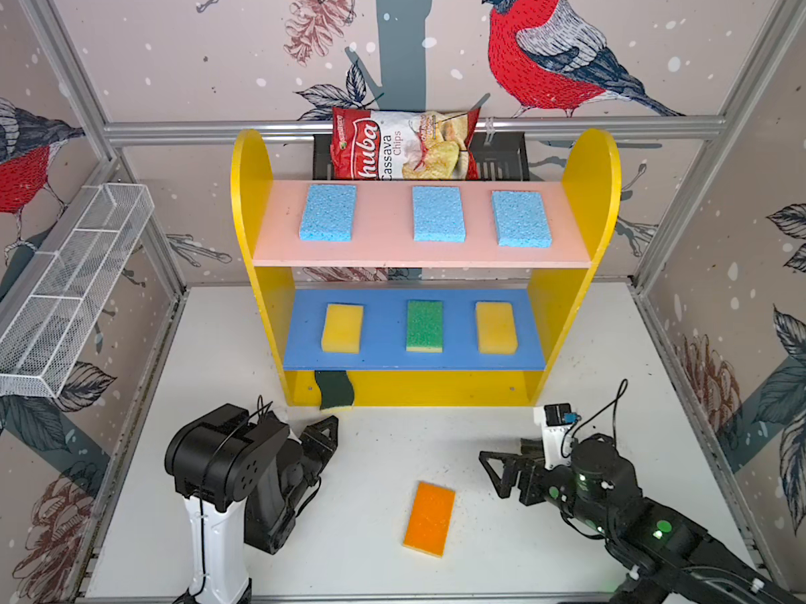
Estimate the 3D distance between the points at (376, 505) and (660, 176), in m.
0.905
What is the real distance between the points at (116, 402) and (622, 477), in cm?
95.3
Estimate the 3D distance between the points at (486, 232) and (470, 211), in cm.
5.3
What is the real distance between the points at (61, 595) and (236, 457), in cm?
58.6
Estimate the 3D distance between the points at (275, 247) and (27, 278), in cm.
38.5
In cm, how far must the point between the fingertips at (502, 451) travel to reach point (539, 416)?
11.3
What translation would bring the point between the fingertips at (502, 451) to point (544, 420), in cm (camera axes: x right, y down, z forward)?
4.1, -6.7, -8.4
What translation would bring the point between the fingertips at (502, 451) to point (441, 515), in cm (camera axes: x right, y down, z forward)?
-9.3, 12.5, 5.5
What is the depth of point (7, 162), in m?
0.745
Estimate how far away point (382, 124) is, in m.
0.873
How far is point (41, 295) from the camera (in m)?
0.744
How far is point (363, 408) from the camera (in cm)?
98.8
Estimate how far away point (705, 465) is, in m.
0.936
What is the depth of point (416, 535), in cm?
83.5
